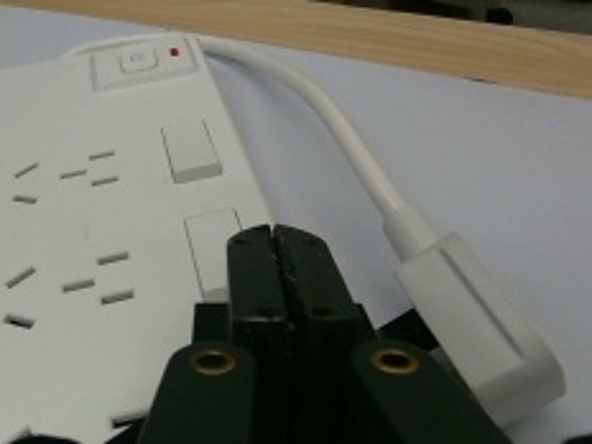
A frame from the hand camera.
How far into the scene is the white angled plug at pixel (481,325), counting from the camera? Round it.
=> 4 in
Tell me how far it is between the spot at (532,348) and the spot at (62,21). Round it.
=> 11 in
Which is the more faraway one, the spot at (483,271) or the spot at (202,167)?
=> The spot at (202,167)
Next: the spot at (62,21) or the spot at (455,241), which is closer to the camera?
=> The spot at (455,241)
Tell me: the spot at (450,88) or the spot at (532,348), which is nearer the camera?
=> The spot at (532,348)
